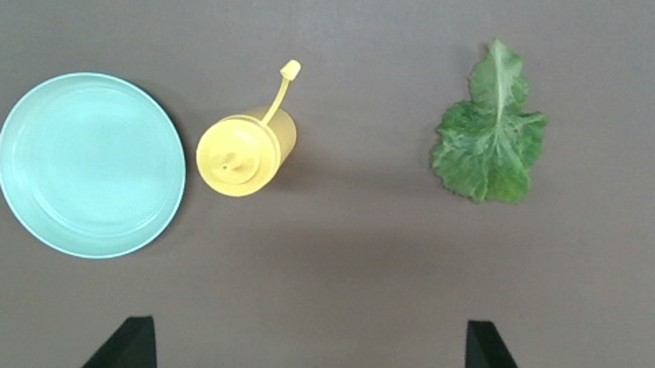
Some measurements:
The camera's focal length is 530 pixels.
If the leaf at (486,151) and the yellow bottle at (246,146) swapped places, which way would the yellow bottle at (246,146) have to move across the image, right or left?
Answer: Right.
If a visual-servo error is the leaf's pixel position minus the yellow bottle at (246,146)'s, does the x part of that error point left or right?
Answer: Right.
